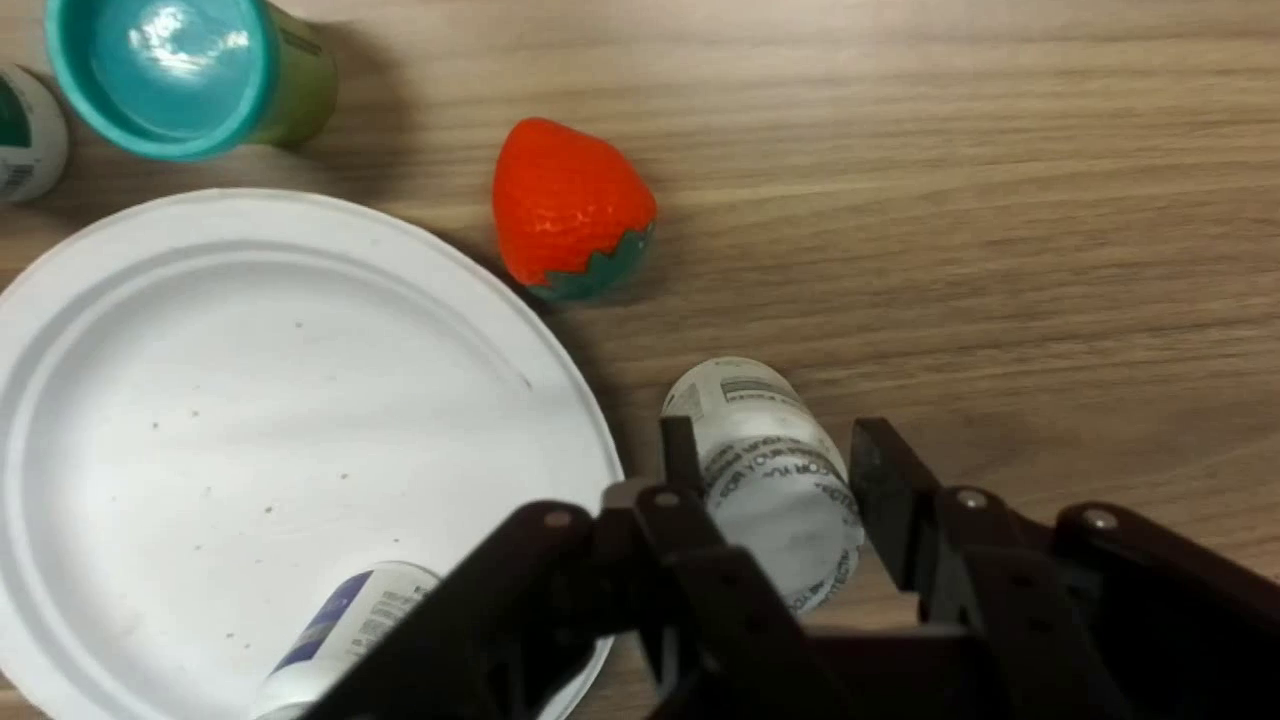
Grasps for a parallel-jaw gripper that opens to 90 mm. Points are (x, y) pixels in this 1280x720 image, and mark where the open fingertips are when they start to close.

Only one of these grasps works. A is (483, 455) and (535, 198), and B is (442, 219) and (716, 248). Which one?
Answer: B

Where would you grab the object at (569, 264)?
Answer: [[535, 79], [620, 318]]

